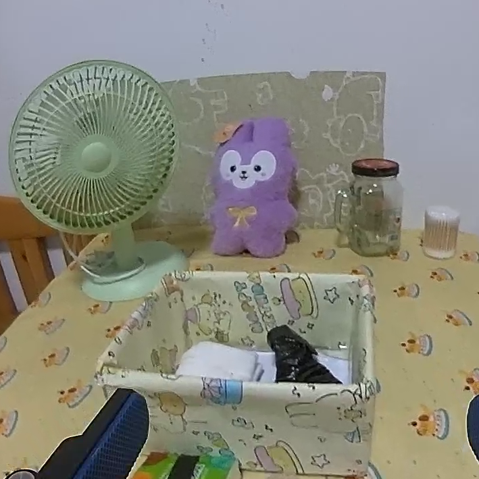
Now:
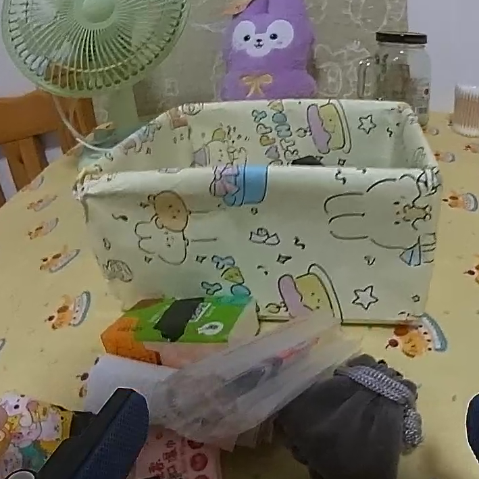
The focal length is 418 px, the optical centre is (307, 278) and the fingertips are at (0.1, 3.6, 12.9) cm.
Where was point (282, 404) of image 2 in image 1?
out of view
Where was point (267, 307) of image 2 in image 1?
[247, 463]
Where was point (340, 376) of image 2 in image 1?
out of view
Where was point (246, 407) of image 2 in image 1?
out of view
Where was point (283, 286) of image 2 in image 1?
[258, 452]
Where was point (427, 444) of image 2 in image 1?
out of view
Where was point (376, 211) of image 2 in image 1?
[324, 412]
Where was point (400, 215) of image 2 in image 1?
[342, 414]
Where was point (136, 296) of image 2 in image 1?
[146, 450]
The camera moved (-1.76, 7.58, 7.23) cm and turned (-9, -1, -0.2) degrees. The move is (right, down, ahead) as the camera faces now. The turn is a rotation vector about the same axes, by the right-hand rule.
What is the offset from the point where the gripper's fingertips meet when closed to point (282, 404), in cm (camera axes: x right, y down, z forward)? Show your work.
In image 1: out of view, so can't triangulate
Depth by eye ≈ 14.6 cm
Right of the camera ≈ -0.9 cm
Down from the camera ≈ 4.6 cm
From the fingertips = (right, down, depth) − fingertips = (-0.9, 4.6, 14.6) − (0.1, 3.6, 12.9) = (-1.0, 1.0, 1.7) cm
Between the fingers? maybe
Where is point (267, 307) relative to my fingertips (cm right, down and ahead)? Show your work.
In image 1: (247, 463)
Lens distortion: too large to triangulate
Depth by eye ≈ 23.7 cm
Right of the camera = (x − centre x) × depth ÷ focal length = (267 − 307) × 23.7 ÷ 418 = -2.3 cm
Down from the camera = (y − centre y) × depth ÷ focal length = (307 − 278) × 23.7 ÷ 418 = 1.6 cm
From the fingertips = (right, down, depth) − fingertips = (-2.3, 1.6, 23.7) − (0.1, 3.6, 12.9) = (-2.4, -2.0, 10.8) cm
Between the fingers? no
